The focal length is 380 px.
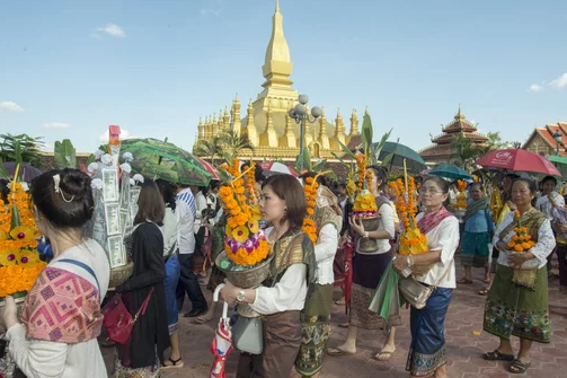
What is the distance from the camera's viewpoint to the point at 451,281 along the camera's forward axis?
342cm

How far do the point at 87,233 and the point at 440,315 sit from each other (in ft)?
9.71

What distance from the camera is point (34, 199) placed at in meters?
1.86

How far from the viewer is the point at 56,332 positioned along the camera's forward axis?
5.42ft

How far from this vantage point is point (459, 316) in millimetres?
5943

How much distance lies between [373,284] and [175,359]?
7.79ft

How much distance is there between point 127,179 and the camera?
280 cm

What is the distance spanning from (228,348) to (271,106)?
128 ft

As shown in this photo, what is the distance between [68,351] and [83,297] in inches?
11.2

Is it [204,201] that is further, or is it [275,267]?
[204,201]

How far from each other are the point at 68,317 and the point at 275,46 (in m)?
44.0

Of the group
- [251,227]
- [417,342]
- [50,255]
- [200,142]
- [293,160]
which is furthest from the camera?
[200,142]

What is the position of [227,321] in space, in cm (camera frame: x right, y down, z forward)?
(-33, 77, 226)

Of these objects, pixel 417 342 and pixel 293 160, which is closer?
pixel 417 342

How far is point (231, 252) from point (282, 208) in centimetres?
52

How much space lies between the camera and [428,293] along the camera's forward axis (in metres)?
3.33

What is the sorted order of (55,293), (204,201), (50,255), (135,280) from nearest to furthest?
(55,293) → (135,280) → (50,255) → (204,201)

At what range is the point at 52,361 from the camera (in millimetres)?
1664

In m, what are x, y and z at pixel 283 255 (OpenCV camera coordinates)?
(0.00, 0.41, 2.40)

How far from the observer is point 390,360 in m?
4.46

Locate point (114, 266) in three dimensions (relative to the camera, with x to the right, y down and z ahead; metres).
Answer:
(-1.09, 0.50, 2.47)

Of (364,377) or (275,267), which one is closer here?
(275,267)

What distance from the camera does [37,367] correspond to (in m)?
1.64
